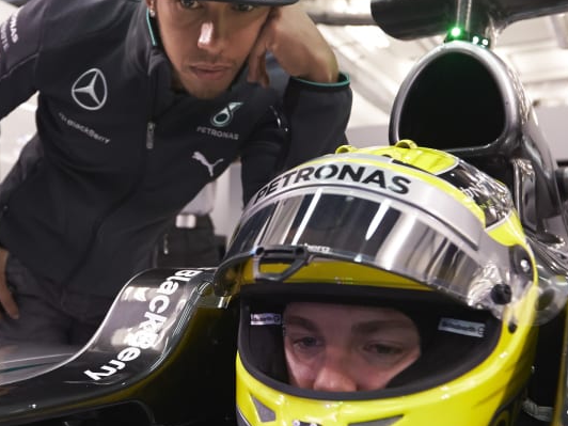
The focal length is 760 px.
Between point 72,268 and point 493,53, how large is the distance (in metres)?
0.93

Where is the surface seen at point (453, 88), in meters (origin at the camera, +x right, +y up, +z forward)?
(0.27, 0.20, 1.34)

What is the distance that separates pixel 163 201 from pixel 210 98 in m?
0.30

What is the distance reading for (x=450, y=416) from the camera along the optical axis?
758 mm

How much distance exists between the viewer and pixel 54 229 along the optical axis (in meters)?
1.63

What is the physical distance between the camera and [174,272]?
1.19 meters

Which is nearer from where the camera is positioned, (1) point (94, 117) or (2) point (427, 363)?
(2) point (427, 363)

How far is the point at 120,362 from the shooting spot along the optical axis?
3.35 feet

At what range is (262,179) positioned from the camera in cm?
171

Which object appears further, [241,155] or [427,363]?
[241,155]

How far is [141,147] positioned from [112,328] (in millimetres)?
518

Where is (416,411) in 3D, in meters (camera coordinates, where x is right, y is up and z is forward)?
(0.12, -0.19, 0.75)

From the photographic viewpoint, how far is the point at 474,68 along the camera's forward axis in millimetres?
1305

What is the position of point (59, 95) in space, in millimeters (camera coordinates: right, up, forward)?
(-455, 237, 1504)

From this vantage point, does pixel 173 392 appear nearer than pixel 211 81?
Yes

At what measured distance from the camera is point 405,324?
0.91 metres

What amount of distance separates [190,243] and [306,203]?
10.9ft

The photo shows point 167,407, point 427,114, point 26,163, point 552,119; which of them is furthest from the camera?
point 552,119

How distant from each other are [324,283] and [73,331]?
102cm

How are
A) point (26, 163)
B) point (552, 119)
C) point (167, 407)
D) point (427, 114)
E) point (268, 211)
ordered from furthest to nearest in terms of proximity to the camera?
point (552, 119) > point (26, 163) > point (427, 114) > point (167, 407) > point (268, 211)

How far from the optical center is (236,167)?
6.28 metres

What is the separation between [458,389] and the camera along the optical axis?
0.77 m

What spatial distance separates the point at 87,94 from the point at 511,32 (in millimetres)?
6448
